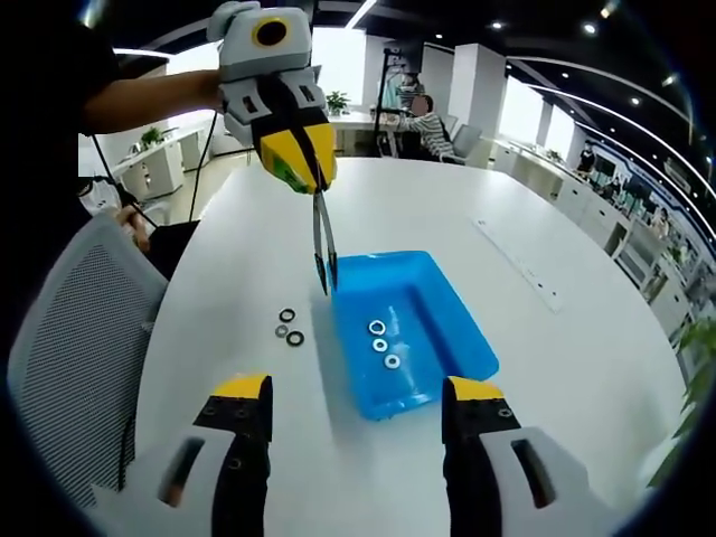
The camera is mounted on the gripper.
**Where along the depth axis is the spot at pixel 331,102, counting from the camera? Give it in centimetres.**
Roughly 252 centimetres

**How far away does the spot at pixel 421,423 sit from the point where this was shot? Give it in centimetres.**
Roughly 18 centimetres

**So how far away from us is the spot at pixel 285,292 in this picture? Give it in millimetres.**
Roughly 284 millimetres

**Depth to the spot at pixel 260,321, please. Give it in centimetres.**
Roughly 25 centimetres

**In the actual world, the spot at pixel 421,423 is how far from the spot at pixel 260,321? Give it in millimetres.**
Roughly 199 millimetres

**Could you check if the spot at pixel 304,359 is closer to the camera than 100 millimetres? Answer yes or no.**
No

